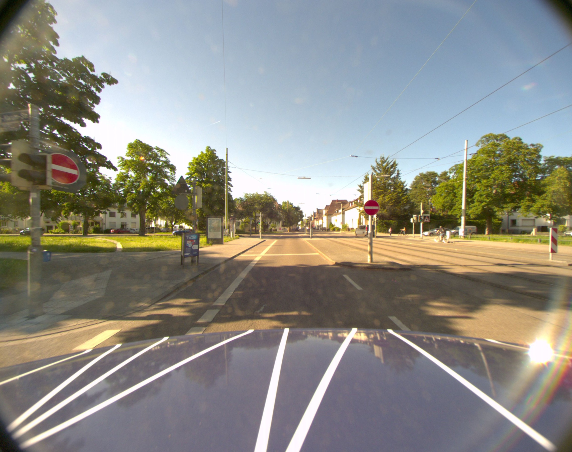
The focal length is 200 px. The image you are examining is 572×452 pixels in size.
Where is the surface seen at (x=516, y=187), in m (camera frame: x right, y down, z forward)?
(29.99, -5.27, 26.32)

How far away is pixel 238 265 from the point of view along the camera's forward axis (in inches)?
351

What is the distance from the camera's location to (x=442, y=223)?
137ft

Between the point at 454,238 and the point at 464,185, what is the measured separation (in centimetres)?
639

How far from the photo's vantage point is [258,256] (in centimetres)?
1137

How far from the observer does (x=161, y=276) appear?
6.74 metres

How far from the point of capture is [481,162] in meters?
25.4

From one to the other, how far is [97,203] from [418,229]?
2388 inches

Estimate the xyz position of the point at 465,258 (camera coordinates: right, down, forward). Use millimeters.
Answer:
(8980, 1493, 10082)

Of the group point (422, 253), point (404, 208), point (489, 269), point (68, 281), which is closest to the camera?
point (68, 281)

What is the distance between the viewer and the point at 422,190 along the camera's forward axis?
199ft

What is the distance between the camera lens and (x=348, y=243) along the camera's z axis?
62.5 ft

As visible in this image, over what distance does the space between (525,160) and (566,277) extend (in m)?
26.6

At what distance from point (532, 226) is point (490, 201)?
3384cm

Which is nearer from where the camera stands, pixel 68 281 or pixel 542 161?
pixel 68 281

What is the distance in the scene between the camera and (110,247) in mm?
14751

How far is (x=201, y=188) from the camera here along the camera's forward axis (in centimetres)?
2855

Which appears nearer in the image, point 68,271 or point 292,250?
point 68,271

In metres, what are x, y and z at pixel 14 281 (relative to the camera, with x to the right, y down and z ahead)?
(-7.64, 1.48, 5.63)

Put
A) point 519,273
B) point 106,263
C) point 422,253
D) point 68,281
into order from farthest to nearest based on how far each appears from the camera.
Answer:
point 422,253 → point 106,263 → point 519,273 → point 68,281

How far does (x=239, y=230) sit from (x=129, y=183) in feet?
103

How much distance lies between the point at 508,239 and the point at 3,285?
33.9 metres

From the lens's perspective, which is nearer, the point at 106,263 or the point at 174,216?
the point at 106,263
